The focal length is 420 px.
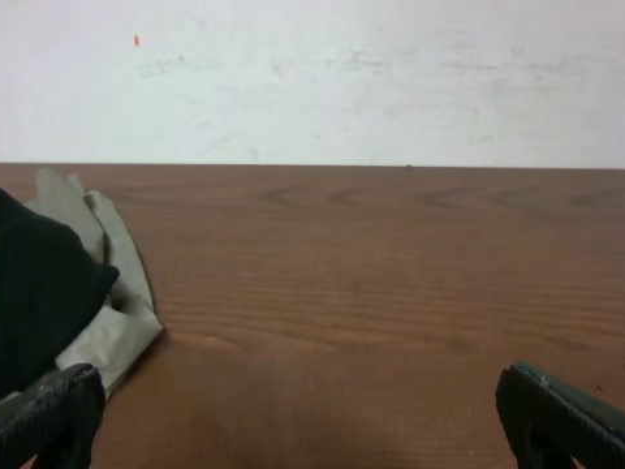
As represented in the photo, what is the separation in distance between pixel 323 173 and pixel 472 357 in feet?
1.127

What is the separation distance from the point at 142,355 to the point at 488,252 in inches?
13.39

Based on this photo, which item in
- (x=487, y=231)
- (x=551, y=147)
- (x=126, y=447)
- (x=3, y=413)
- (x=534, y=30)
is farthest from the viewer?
(x=551, y=147)

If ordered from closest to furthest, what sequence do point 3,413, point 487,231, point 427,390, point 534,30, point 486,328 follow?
point 3,413 → point 427,390 → point 486,328 → point 487,231 → point 534,30

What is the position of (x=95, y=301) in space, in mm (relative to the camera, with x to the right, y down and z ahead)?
(-135, 42, 259)

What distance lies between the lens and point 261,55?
54.1 centimetres

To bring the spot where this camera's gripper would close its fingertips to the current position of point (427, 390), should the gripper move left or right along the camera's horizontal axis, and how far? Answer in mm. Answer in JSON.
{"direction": "right", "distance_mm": 82}

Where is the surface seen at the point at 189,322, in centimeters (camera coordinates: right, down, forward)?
(-10.0, 7.1, 34.1)

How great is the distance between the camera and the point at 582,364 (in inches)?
12.39

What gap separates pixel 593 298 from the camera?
0.379m

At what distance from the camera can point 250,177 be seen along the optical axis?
57.6 cm

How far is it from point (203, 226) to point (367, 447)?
0.980 feet

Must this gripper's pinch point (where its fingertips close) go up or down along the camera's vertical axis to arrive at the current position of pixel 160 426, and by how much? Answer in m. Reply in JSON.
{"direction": "down", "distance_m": 0.087}

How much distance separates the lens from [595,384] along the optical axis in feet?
0.981

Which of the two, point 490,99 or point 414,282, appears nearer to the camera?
point 414,282

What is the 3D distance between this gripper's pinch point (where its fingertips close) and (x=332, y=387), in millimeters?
209

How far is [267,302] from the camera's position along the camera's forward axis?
0.364 m

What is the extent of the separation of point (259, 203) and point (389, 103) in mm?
227

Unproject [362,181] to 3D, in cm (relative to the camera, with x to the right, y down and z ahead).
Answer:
(6.7, -7.1, 57.5)

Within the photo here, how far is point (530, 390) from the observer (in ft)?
0.276

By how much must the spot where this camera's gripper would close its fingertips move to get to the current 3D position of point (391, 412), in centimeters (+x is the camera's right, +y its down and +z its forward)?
(5.4, 8.2, 18.1)

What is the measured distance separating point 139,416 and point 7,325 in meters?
0.097

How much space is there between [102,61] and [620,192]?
704 mm

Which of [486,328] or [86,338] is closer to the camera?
[86,338]

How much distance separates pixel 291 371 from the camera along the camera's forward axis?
0.990ft

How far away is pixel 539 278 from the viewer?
1.322 feet

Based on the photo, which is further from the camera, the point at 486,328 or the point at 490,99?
the point at 490,99
